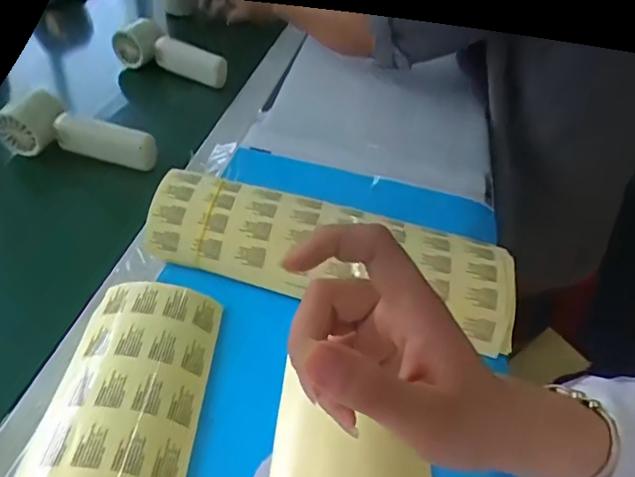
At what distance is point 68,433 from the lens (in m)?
0.299

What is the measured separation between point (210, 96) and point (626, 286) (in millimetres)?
1163

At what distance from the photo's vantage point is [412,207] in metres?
0.584

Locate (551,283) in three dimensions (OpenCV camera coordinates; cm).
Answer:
(61.6, 11.8, 135.1)

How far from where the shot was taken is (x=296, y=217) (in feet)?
1.431

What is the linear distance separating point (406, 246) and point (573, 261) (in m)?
0.997

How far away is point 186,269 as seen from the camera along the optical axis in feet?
1.416

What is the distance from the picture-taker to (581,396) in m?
0.290

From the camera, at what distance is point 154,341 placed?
13.84 inches

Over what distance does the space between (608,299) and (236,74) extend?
103.9cm

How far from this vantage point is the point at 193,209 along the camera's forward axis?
43.0 centimetres

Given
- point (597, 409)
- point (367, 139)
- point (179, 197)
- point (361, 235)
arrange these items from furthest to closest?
1. point (367, 139)
2. point (179, 197)
3. point (597, 409)
4. point (361, 235)

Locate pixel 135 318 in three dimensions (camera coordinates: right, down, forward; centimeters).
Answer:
(-13.3, 5.9, 36.3)

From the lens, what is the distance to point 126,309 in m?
0.369

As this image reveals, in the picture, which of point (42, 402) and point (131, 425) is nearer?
point (131, 425)

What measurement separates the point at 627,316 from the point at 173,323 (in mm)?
1315

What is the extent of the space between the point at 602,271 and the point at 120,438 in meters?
1.207

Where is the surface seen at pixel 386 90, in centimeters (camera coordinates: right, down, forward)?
(11.6, -24.8, 85.2)

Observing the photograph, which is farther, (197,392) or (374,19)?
(374,19)

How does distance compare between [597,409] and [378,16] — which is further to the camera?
[378,16]

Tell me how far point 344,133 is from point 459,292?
754mm

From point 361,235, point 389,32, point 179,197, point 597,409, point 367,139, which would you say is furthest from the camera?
point 367,139

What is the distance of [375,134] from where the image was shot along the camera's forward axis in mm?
1051
